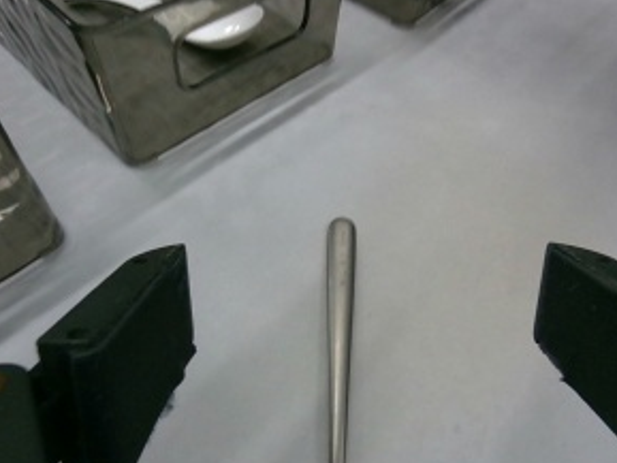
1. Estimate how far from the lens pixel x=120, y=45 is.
18.4cm
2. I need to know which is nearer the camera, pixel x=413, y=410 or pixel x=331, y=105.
pixel x=413, y=410
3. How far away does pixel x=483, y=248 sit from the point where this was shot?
22.5cm
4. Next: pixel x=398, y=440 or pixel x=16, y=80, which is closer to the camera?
pixel x=398, y=440
